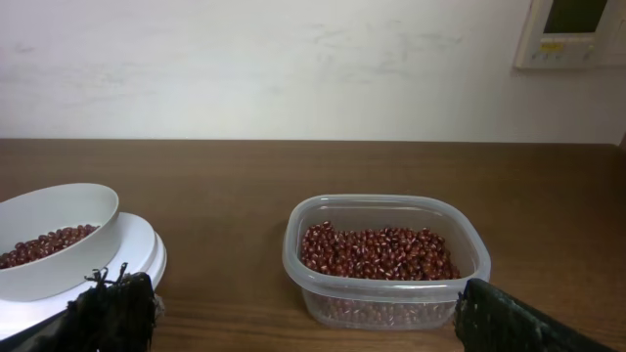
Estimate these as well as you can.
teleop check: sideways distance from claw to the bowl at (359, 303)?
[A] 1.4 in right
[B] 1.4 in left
[A] 1.4 in right
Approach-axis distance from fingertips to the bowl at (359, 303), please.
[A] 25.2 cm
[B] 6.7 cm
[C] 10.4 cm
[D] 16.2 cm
[C] 10.4 cm
